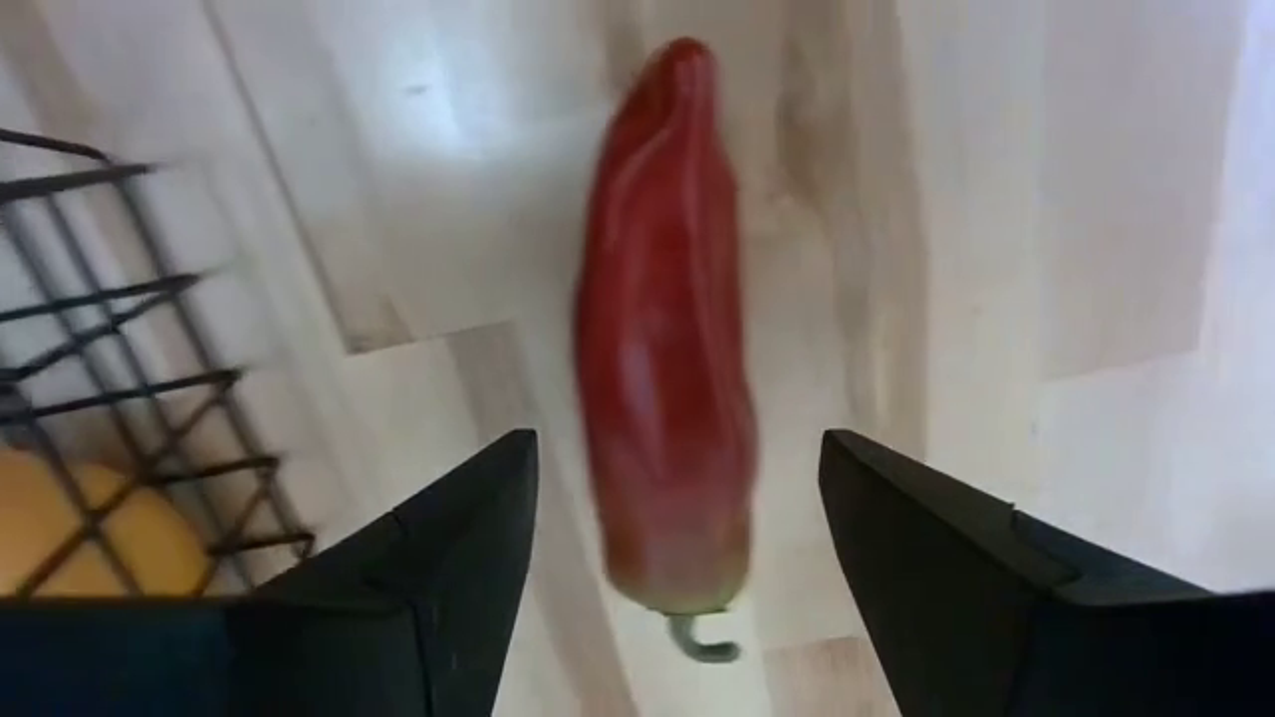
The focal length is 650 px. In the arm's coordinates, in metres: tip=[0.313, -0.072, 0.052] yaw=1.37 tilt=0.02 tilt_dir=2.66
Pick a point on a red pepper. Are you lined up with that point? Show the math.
Red pepper: pixel (670, 421)
Spot straight below the gripper: (683, 398)
Gap right in the image ≈ -0.002 m
Gap up in the image ≈ -0.005 m
Image right, in the arm's axes = (cos(yaw), sin(yaw)) = (cos(1.37), sin(1.37)) = (0.199, 0.980)
Image up, in the arm's axes = (-sin(yaw), cos(yaw)) = (-0.980, 0.199)
Move = gap right * image right + gap up * image up = -0.002 * (0.199, 0.980) + (-0.005) * (-0.980, 0.199) = (0.005, -0.003) m
New position = tip + move = (0.313, -0.072) + (0.005, -0.003) = (0.318, -0.075) m
Length of the move = sqrt(0.005^2 + (-0.003)^2) = 0.006 m
Lined up (within 0.02 m)? 0.006 < 0.02, so yes
